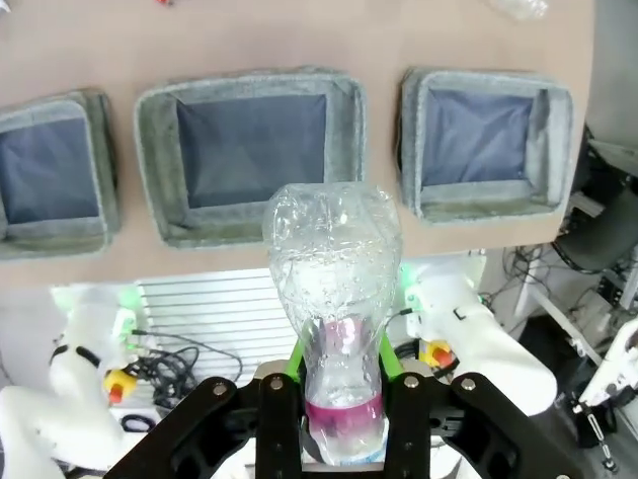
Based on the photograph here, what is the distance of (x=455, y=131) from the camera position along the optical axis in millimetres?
540

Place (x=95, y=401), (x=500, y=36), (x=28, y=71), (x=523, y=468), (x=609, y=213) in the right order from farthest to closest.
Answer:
1. (x=609, y=213)
2. (x=95, y=401)
3. (x=500, y=36)
4. (x=28, y=71)
5. (x=523, y=468)

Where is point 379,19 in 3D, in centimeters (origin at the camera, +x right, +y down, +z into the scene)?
(8.4, -30.9, 44.9)

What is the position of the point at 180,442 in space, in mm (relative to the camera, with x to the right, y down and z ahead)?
(-38, 55, 84)

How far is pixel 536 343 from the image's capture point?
2013 mm

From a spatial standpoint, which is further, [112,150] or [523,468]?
[112,150]

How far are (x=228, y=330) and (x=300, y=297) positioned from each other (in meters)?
0.784

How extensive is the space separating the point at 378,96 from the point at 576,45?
42.2 centimetres

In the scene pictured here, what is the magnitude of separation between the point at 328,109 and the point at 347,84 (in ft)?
0.192

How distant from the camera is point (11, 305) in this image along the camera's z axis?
154.3cm

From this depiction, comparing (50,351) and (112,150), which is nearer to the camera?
(112,150)

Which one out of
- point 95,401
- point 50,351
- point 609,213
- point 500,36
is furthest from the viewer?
point 50,351

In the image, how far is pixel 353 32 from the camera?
454 mm

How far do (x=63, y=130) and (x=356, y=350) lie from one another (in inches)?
21.51

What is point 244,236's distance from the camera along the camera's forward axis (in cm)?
51.6

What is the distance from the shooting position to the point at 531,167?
0.571m

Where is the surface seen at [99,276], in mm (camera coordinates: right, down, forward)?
(-384, 64, 563)

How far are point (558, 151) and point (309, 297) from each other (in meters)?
0.589

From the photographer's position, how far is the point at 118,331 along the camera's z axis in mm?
699

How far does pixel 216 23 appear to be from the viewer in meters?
0.419

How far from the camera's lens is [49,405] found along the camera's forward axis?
0.446 metres

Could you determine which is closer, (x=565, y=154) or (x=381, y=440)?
(x=381, y=440)

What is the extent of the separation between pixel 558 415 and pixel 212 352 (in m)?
3.513
